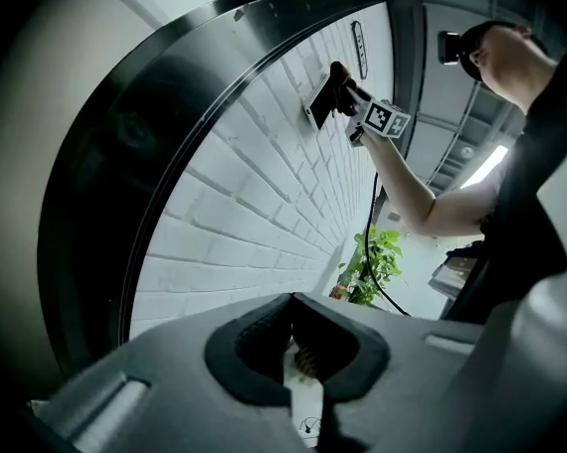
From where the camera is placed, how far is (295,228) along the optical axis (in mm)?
479

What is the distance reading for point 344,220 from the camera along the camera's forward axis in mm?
1034

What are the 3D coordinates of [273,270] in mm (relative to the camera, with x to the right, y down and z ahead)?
(-34, 140, 465)

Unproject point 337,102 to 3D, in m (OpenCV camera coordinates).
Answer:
(0.145, -0.342, 0.326)

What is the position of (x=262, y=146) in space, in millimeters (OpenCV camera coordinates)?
(-40, -144, 250)

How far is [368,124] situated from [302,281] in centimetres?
74.3

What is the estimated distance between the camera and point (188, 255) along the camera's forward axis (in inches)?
8.60

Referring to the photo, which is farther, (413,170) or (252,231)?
(413,170)

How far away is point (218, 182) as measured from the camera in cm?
21.5

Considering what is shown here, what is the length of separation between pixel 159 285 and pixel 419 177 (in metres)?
3.482

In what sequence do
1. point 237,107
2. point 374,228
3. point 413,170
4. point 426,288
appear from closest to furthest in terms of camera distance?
point 237,107 < point 374,228 < point 413,170 < point 426,288

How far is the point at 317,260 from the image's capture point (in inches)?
33.87

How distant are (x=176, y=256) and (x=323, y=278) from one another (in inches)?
47.13

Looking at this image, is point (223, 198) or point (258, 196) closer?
point (223, 198)

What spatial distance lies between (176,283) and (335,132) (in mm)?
592

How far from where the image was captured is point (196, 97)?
10.8 centimetres

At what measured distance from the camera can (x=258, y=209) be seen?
0.308 meters

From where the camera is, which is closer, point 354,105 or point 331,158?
point 354,105

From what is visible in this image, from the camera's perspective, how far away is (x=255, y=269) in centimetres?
38.3

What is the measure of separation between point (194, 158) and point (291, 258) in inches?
17.74

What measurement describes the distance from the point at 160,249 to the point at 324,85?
0.455 metres

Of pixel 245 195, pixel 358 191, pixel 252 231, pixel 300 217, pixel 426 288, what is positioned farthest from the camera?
pixel 426 288

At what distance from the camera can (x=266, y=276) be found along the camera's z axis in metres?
0.444
